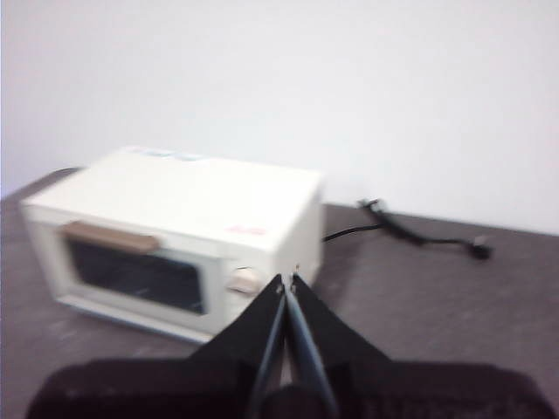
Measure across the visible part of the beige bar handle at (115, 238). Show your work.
Physical span ≈ 12.2 cm
Opposite edges: (62, 228), (157, 247)
Span in the image = √((157 - 62)² + (247 - 228)²) = 97 px
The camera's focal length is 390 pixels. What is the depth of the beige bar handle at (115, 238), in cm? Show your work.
Distance = focal length × physical span / span in the image = 390 × 12.2 / 97 = 49.1 cm
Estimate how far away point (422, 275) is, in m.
0.691
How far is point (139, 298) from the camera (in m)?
0.550
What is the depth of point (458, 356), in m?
0.545
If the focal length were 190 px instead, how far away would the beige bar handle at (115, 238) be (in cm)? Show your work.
Distance = focal length × physical span / span in the image = 190 × 12.2 / 97 = 23.9 cm
